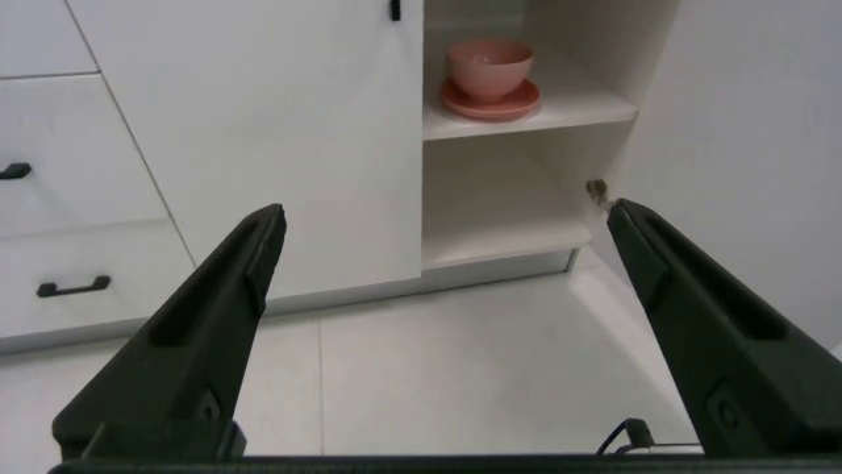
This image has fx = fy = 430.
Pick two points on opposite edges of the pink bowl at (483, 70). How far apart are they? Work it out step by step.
Real span ≈ 12.6 cm
Edge pixels: (449, 70), (528, 70)
Apparent span = 528 − 449 = 79 px
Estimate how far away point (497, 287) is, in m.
0.96
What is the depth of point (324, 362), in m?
0.81
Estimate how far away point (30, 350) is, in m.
0.82
